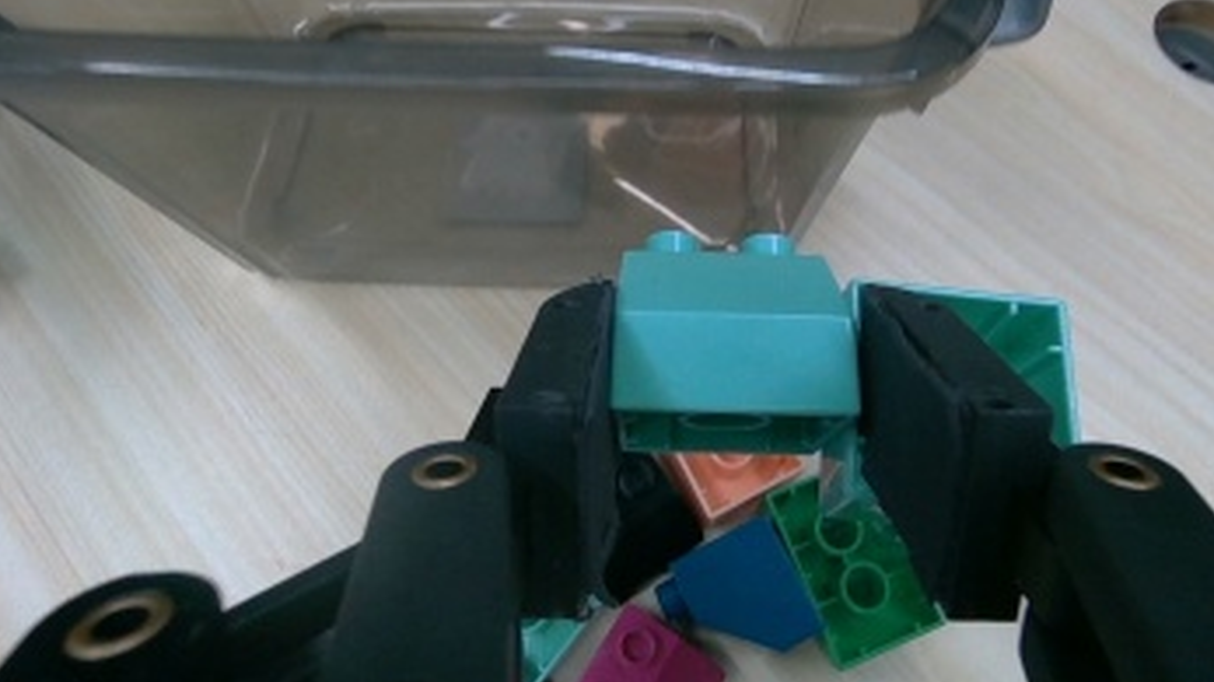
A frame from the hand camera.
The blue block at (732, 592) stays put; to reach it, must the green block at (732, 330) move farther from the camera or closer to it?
Farther.
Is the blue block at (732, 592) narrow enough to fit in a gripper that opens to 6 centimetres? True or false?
True.
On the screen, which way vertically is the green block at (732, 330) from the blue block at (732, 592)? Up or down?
Up.
